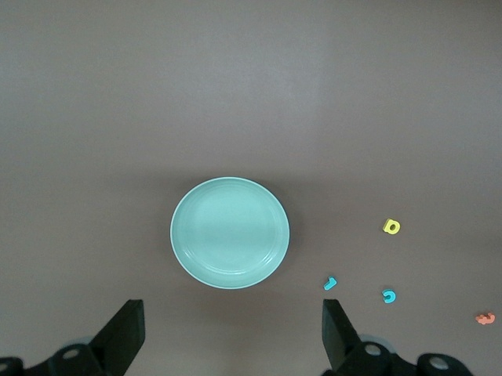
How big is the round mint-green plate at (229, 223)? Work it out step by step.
True span ≈ 19.7 cm
Opposite edges: (170, 233), (289, 233)
Span in the image = 289 - 170 = 119 px
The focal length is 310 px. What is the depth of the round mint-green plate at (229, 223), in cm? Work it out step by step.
Distance from the camera = focal length × true span / span in the image = 310 × 19.7 / 119 = 51.3 cm
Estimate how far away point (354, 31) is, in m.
0.463
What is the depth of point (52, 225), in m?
0.524
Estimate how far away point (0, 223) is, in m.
0.522
